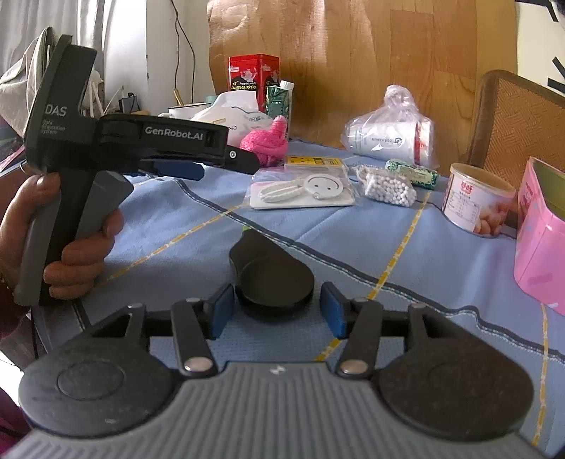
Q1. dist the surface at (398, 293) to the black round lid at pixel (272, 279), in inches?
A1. My estimate is 3.4 in.

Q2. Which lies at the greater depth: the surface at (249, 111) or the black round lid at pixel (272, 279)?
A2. I think the surface at (249, 111).

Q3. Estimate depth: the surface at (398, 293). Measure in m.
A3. Its depth is about 0.156 m.

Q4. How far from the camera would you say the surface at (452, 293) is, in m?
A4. It's 0.150 m away.

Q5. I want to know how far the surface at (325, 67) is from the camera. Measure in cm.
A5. The surface at (325, 67) sits about 48.7 cm away.

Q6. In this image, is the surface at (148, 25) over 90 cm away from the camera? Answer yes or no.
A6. No

